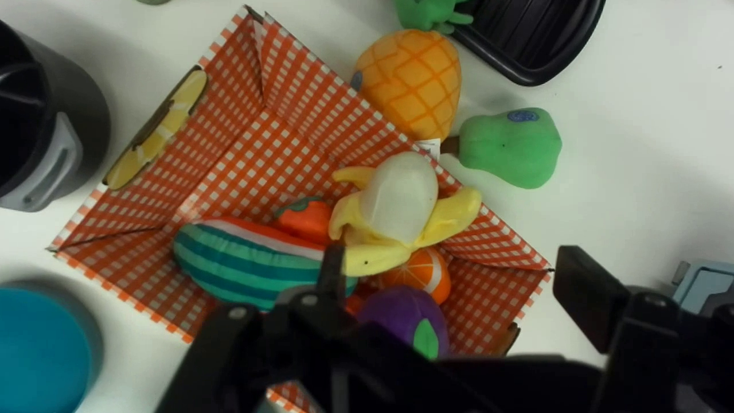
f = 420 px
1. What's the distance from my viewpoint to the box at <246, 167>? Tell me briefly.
Roughly 12.9 inches from the viewpoint.
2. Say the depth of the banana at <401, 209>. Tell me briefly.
Depth: 9.9 inches.
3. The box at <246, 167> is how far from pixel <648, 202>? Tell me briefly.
Looks like 15.4 inches.
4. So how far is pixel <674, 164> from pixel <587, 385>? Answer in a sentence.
That's roughly 17.3 inches.
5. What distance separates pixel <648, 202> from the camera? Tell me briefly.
Maybe 16.7 inches.
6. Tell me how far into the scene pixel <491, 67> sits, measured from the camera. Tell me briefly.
Depth: 15.0 inches.
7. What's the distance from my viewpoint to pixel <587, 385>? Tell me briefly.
Around 3.4 inches.
